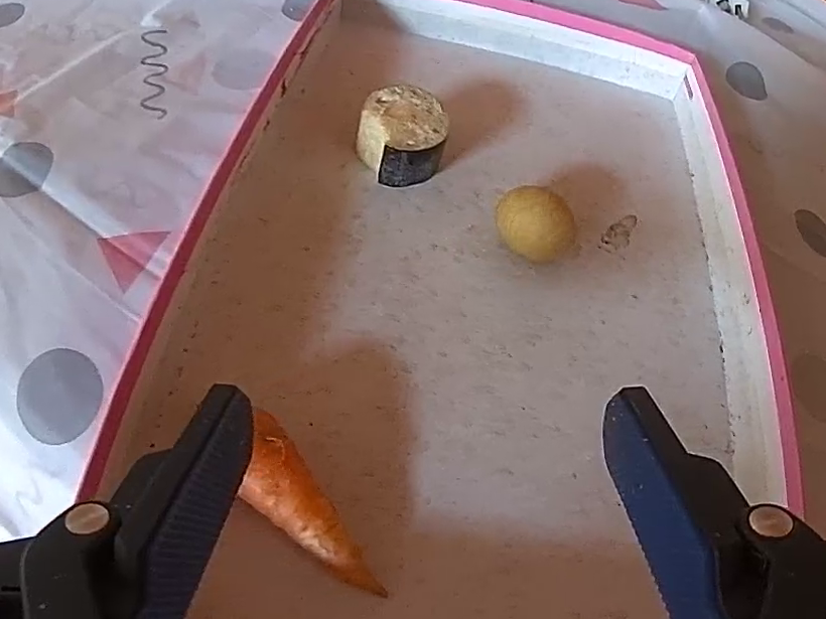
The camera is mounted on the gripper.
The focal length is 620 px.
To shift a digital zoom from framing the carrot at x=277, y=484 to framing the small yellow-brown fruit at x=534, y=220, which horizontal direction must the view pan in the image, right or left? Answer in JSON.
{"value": "right"}
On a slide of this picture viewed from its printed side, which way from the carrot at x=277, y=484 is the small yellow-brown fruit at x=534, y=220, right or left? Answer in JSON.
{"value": "right"}
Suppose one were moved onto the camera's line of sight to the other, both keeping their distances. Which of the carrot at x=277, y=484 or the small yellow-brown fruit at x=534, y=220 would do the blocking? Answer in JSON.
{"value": "the carrot"}
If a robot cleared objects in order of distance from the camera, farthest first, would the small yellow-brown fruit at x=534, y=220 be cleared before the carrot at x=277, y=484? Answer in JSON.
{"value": "yes"}
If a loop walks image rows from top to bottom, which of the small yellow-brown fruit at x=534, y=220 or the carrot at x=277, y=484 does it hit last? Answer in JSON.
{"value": "the carrot"}
